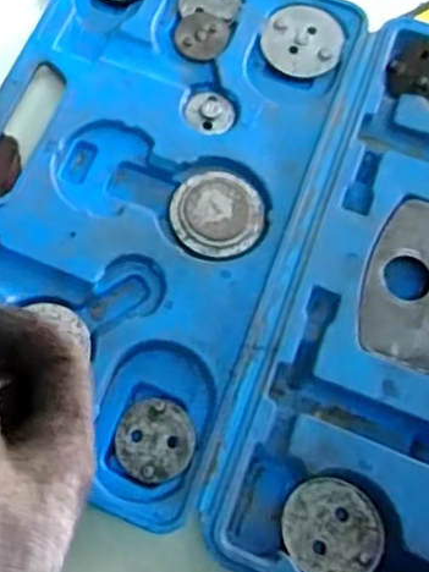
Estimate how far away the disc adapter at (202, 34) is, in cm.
50.0
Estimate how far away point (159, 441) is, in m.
0.387
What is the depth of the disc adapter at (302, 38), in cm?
49.6
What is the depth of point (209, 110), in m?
0.476
